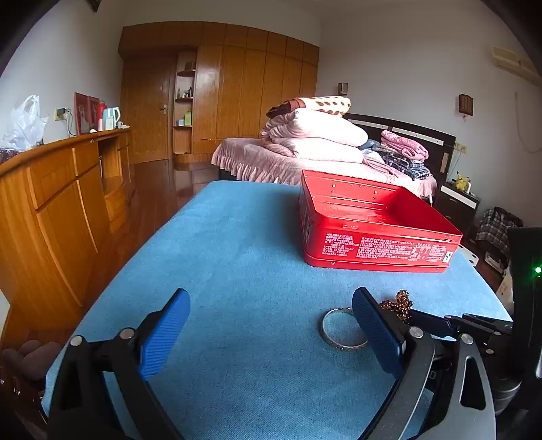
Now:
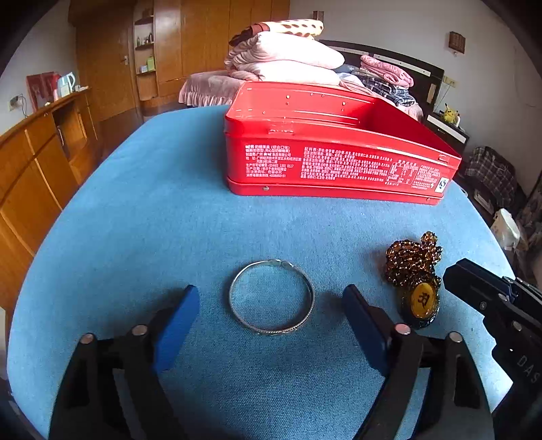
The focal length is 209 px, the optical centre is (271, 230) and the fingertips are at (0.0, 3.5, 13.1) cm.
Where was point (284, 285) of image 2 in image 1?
[351, 323]
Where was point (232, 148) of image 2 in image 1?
[315, 234]
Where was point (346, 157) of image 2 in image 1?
[386, 243]
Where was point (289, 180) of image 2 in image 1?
[348, 258]
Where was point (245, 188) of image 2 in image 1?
[318, 261]
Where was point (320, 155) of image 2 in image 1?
[370, 242]
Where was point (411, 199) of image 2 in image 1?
[425, 269]
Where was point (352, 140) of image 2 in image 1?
[390, 232]
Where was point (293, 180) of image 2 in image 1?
[351, 258]
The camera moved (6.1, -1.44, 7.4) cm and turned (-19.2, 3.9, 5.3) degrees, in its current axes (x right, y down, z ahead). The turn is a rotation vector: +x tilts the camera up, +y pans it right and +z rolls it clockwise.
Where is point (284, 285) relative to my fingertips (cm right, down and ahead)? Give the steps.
In image 1: (351, 323)
Lens distortion: too large to triangulate
Depth: about 12.2 cm
Right of the camera = (x - centre x) * depth / focal length = (284 - 271) * 12.2 / 209 = 0.8 cm
Down from the camera = (y - centre y) * depth / focal length = (285 - 230) * 12.2 / 209 = 3.2 cm
Offset = (right, down, depth) - fingertips = (0.8, 3.2, 12.2) - (0.0, 3.5, 13.1) = (0.8, -0.3, -0.9) cm
Is that point where the fingertips would close? yes
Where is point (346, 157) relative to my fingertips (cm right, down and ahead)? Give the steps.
In image 1: (386, 243)
Lens distortion: too large to triangulate
Depth: about 14.9 cm
Right of the camera: about 5.9 cm
Down from the camera: about -5.8 cm
Offset = (right, down, depth) - fingertips = (5.9, -5.8, 14.9) - (0.0, 3.5, 13.1) = (5.9, -9.3, 1.8) cm
Is that point where the fingertips would close? no
